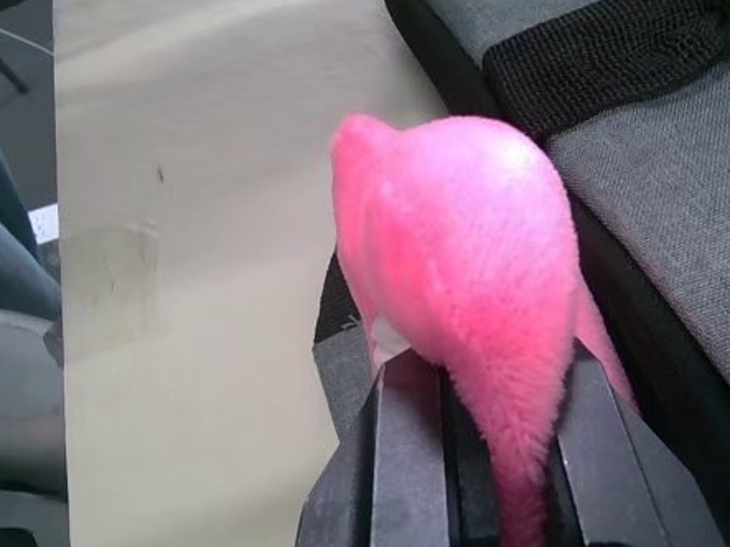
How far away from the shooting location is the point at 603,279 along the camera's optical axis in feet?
0.394

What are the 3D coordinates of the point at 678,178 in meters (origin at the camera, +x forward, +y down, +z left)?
(0.119, -0.018, -0.059)

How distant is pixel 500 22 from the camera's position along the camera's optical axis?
16.7 cm

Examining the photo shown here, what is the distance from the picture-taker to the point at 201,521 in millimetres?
158

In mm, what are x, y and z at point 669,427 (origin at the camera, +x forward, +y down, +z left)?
(106, 26, -52)

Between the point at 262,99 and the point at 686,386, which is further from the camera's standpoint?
the point at 262,99

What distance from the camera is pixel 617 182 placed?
0.124 m

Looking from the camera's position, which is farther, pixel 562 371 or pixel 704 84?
pixel 704 84

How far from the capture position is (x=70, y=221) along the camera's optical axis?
0.212m

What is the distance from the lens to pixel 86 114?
23.6 cm

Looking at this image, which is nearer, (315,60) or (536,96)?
(536,96)

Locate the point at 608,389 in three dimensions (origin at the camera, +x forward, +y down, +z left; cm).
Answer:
(6.9, 1.3, -2.7)

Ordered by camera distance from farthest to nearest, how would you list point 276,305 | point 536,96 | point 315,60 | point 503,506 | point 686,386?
point 315,60 > point 276,305 > point 536,96 > point 686,386 > point 503,506

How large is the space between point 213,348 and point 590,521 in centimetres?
14.0

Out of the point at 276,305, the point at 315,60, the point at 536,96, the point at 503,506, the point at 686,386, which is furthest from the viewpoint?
the point at 315,60

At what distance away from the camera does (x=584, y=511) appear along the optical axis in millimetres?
57

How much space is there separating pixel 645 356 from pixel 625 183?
1.36 inches

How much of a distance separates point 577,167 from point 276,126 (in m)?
0.121

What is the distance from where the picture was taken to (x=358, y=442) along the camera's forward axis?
6.8 centimetres

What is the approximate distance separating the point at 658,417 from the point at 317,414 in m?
0.086

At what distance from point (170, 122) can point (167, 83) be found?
20 mm

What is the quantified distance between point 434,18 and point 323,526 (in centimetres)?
15.6

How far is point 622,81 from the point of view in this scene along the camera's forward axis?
0.134m
